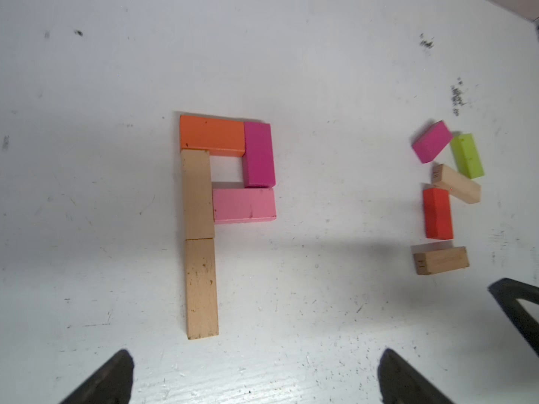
Question: Grasp planning: width of the magenta block at (259, 154)? Tell me briefly.
Answer: To fit around the magenta block at (259, 154), the fingers should spread 1.2 inches.

Question: What size is the magenta block at (259, 154) along its longest edge? Tell me briefly.
Answer: Measured end to end, the magenta block at (259, 154) is approximately 2.4 inches.

Question: How much does the pink block at (243, 205) measure along its longest side? Tell me briefly.
Answer: At its longest, the pink block at (243, 205) measures roughly 2.3 inches.

Question: Estimate, in the real 3D scene, the distance from the orange block at (212, 133) to the pink block at (243, 205). Tell me briefly.
Answer: Going straight from the orange block at (212, 133) to the pink block at (243, 205) covers 2.7 inches.

